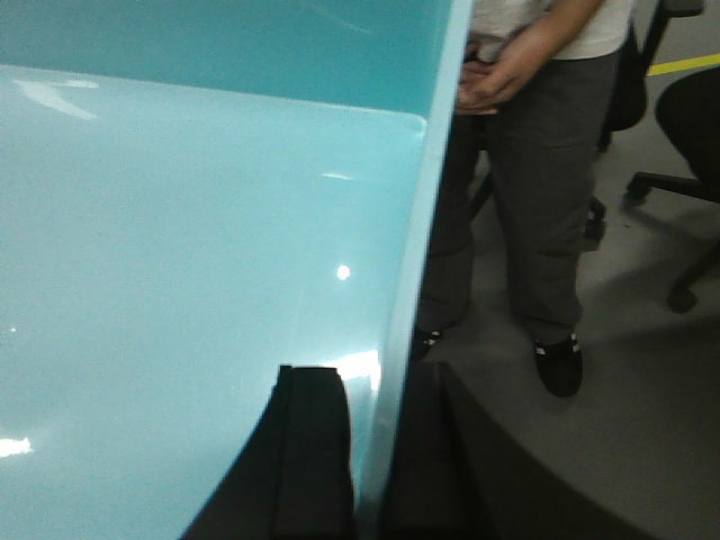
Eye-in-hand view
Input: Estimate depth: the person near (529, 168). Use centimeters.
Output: 85.9 centimeters
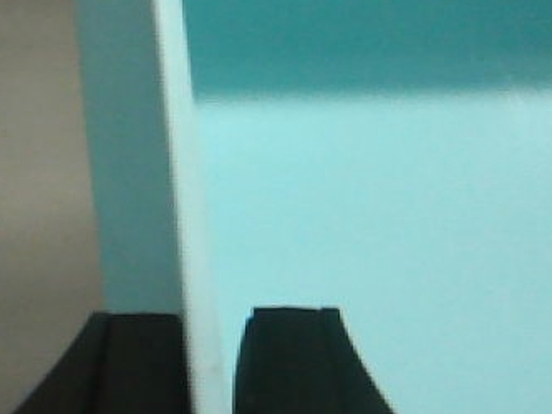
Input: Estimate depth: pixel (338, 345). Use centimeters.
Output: 10.2 centimeters
